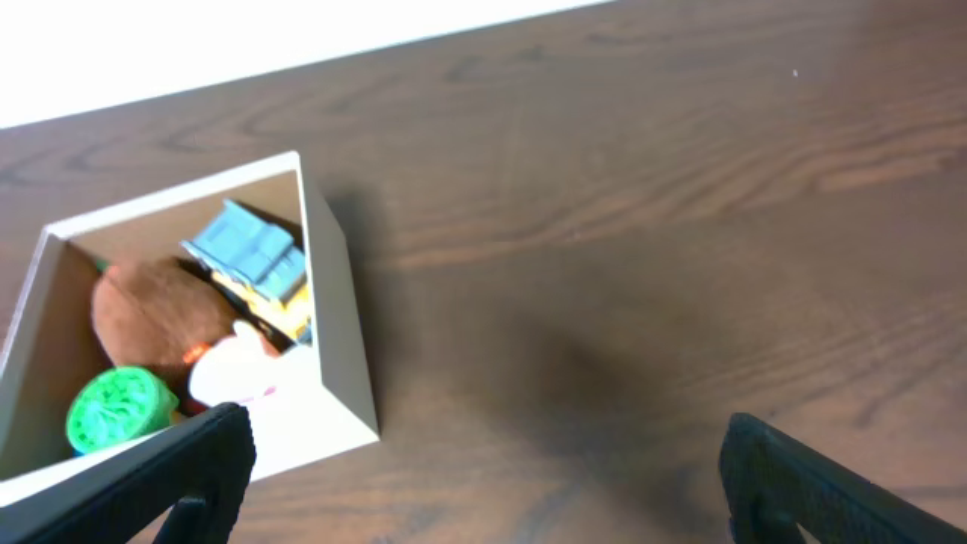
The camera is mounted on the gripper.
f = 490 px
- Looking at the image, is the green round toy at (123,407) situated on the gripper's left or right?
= left
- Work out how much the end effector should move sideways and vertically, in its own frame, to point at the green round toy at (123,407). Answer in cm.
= left 21 and down 12
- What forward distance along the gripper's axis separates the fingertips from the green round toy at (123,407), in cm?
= 15
